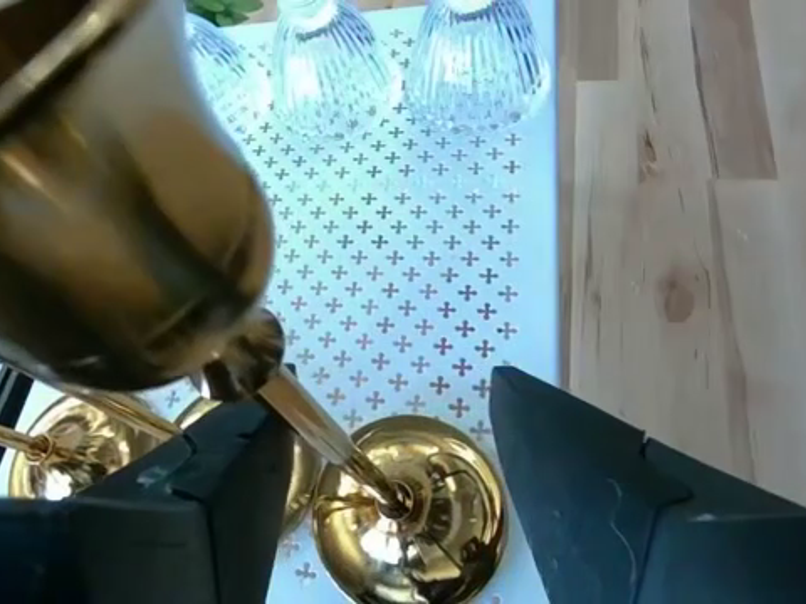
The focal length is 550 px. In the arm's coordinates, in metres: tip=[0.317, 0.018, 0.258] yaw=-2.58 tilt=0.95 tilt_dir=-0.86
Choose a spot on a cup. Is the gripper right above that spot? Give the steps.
Cup: at (42, 200)
Going straight down, the gripper lands at: (436, 514)
Error right in the image ≈ -0.018 m
Error up in the image ≈ -0.014 m (measured in the arm's xy plane; from this camera angle, the point appears above the landing spot)
Image right, in the arm's axes = (cos(yaw), sin(yaw)) = (cos(-2.58), sin(-2.58)) = (-0.846, -0.533)
Image up, in the arm's axes = (-sin(yaw), cos(yaw)) = (0.533, -0.846)
Move = error right × image right + error up × image up = -0.018 × (-0.846, -0.533) + (-0.014) × (0.533, -0.846) = (0.008, 0.021) m
Goal = tip + move = (0.317, 0.018) + (0.008, 0.021) = (0.325, 0.039) m
Distance to move = √(0.008² + 0.021²) = 0.022 m
Lined up (within 0.02 m)? 0.022 ≥ 0.02, so no
